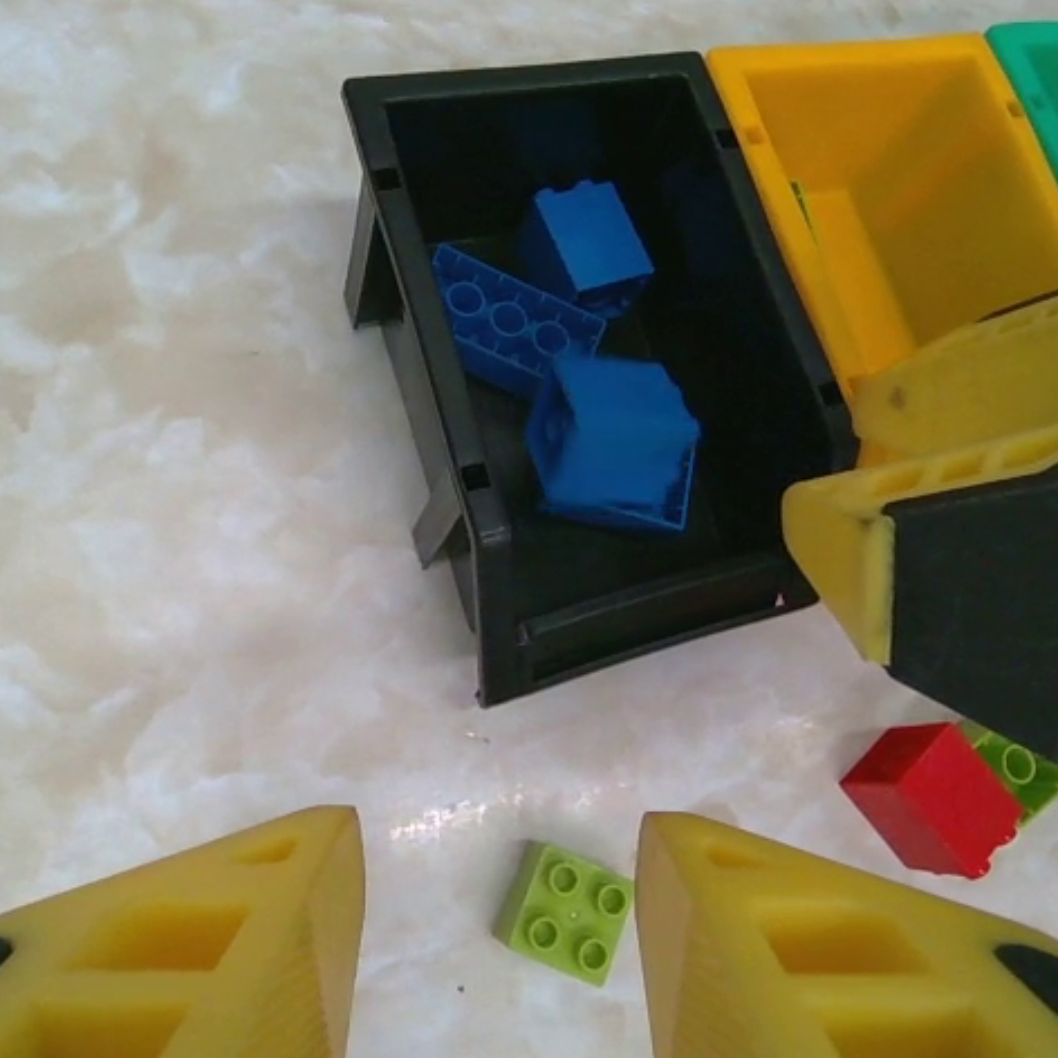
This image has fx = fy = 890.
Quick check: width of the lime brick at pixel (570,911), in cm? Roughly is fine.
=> 4 centimeters
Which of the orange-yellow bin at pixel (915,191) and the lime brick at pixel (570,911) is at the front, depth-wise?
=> The lime brick
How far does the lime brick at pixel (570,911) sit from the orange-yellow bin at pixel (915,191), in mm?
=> 303 millimeters
